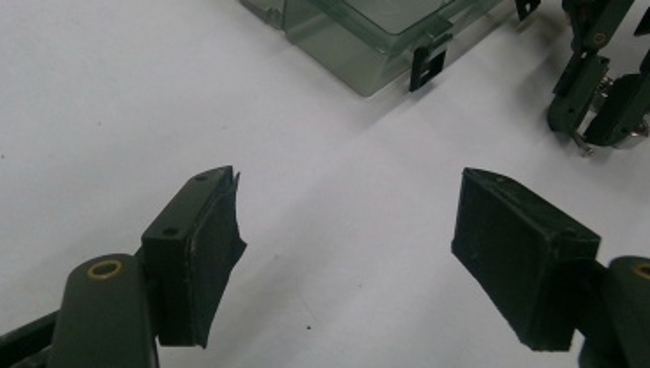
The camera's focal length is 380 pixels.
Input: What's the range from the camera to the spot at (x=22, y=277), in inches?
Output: 5 in
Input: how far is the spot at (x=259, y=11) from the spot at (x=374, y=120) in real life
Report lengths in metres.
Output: 0.09 m
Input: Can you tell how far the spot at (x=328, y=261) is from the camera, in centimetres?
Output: 15 cm
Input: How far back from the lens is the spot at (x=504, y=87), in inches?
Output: 9 in
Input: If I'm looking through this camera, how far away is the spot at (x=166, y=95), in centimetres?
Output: 18 cm
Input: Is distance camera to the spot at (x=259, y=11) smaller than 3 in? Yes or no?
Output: no
